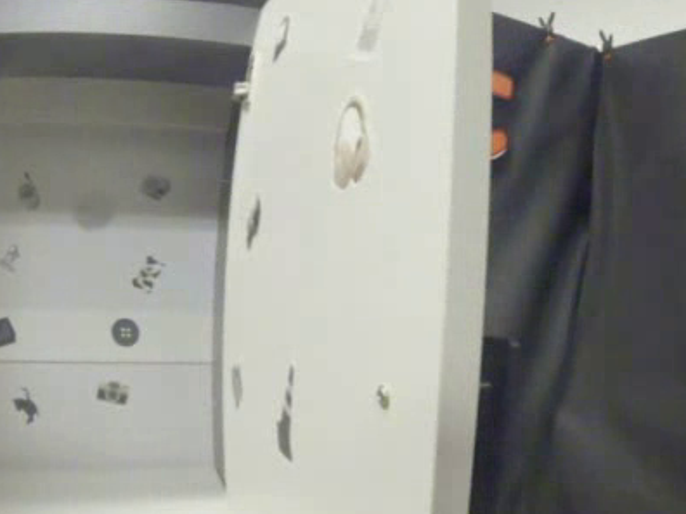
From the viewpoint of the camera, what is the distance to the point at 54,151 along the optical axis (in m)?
0.699

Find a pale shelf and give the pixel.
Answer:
[82, 513]

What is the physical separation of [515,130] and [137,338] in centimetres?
75.5

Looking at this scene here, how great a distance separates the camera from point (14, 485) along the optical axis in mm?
584

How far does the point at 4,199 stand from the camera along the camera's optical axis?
671 mm

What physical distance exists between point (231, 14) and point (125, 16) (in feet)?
0.395

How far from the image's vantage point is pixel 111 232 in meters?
0.723

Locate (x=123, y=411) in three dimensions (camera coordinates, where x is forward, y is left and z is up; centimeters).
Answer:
(70.5, 30.3, -22.4)

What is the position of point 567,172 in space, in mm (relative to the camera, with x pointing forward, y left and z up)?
(973, -399, 190)

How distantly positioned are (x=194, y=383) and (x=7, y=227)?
361 millimetres

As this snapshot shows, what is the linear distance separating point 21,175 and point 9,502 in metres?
0.473

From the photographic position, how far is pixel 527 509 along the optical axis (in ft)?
3.063

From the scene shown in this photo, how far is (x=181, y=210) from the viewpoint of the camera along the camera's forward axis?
75.9 cm

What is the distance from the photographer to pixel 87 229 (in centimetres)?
71.1

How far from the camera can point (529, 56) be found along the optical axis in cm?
101.1

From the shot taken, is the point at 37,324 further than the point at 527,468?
No

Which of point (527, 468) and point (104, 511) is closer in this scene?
point (104, 511)
